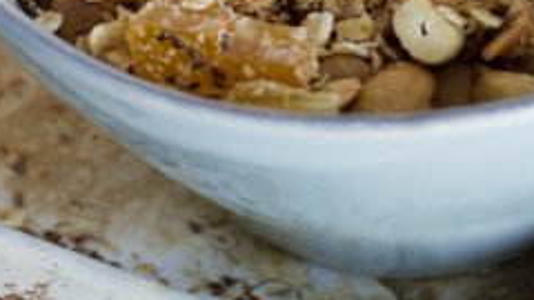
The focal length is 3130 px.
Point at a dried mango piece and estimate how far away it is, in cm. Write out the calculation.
Position in the image: (216, 50)
Endpoints: (127, 41), (317, 61)
Size in pixels = √((317 - 127)² + (61 - 41)²) = 191 px
Physical size ≈ 3.0 cm
Depth = focal length × physical size / size in pixels = 3130 × 3.0 / 191 = 49.2 cm
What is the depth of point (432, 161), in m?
0.48
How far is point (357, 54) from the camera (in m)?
0.51
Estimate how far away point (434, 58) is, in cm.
50.8
